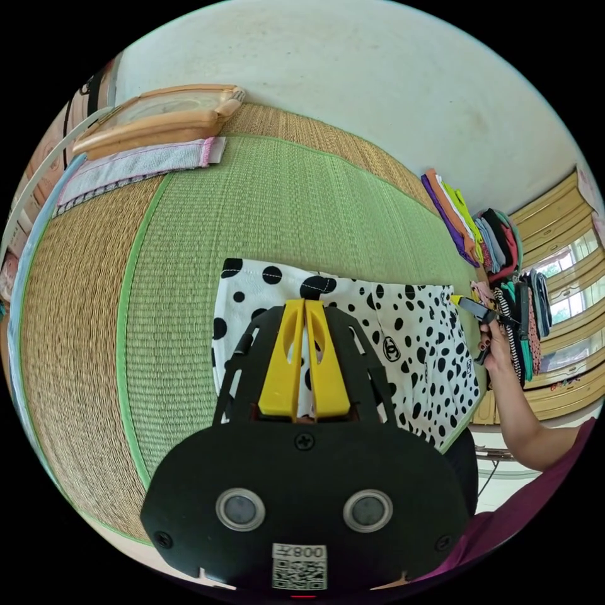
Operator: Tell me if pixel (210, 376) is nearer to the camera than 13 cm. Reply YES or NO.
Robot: NO
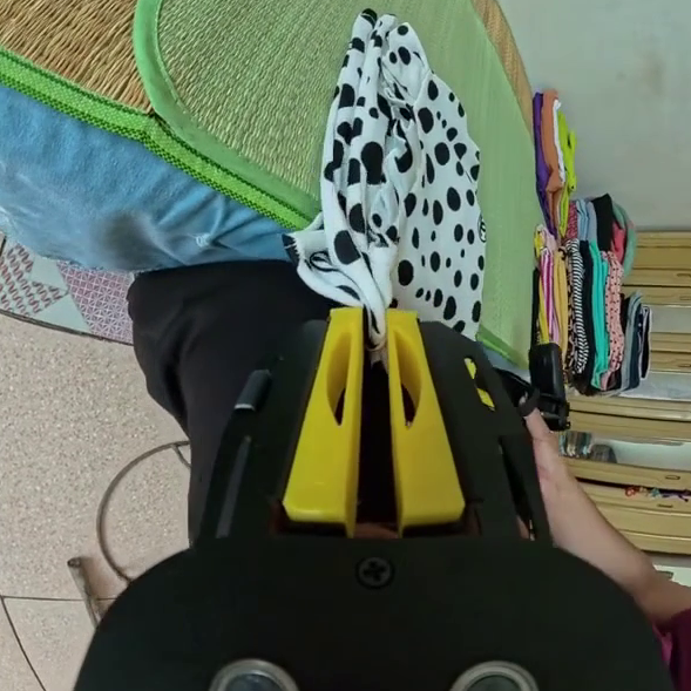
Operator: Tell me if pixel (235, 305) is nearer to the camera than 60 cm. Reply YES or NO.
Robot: YES
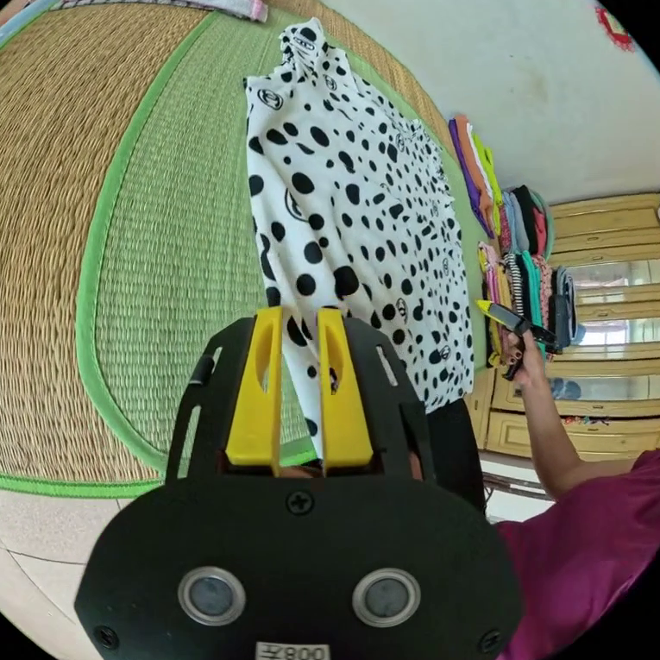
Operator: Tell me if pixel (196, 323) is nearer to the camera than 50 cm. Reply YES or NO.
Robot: YES
